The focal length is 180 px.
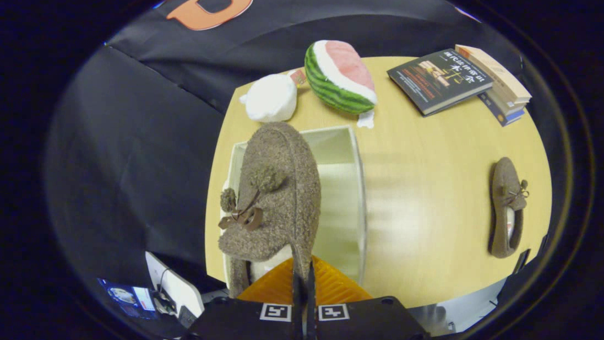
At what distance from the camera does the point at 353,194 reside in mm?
327

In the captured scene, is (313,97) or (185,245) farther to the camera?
(185,245)

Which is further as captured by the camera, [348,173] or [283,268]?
[348,173]

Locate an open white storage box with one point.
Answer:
(360, 198)

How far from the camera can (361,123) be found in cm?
38.5

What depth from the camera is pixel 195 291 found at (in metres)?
0.40

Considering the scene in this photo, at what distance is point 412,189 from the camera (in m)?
0.30

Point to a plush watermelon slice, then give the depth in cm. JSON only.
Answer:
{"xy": [339, 77], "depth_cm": 31.0}

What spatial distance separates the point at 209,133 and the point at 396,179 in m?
0.94

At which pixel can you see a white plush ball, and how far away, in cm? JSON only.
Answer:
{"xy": [271, 98], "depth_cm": 39.8}

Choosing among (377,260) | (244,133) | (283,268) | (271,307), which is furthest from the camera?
(244,133)

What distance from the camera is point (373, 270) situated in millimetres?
273

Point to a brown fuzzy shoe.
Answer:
(273, 193)

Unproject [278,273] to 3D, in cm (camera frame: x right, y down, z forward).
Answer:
(-1.7, 8.1, 10.2)

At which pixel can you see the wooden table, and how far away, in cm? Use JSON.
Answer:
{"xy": [425, 198], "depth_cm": 27.9}

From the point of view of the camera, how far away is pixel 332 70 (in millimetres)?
313

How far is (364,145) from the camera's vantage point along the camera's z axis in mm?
369

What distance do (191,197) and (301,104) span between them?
788 mm

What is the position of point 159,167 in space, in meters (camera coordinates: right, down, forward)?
(-0.689, -0.025, 0.647)

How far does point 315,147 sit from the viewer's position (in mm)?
288

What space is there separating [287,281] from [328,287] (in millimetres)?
27

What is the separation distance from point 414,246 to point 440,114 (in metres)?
0.35

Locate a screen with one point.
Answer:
(133, 297)
